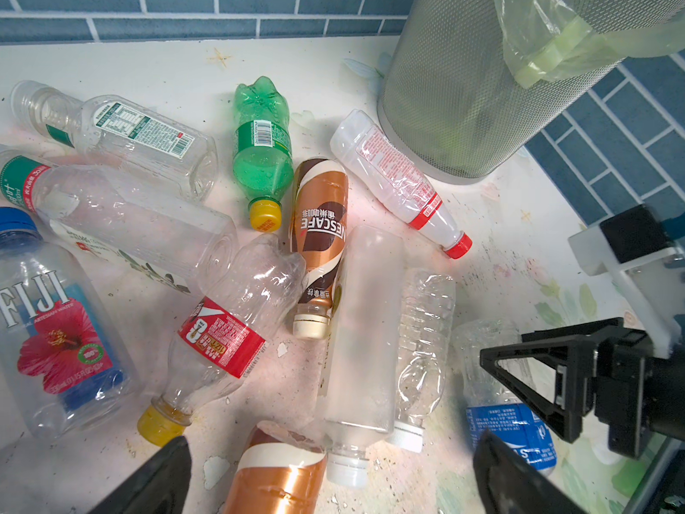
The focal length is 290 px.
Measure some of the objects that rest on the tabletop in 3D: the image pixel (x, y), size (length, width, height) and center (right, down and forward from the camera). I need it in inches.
- clear bottle yellow cap: [265, 215]; [1.1, 0.7, 1.8]; [-3.1, -1.2, 11.5] in
- green plastic bottle: [263, 168]; [6.4, 2.2, 2.4]; [-3.4, -3.8, 12.5] in

